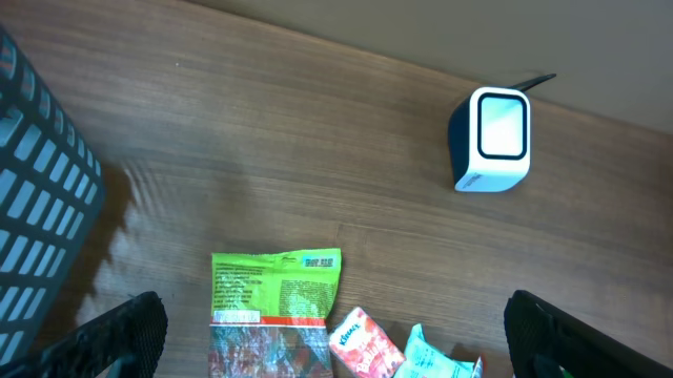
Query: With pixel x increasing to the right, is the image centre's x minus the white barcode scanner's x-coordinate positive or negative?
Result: Negative
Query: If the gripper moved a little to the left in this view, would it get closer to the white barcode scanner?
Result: No
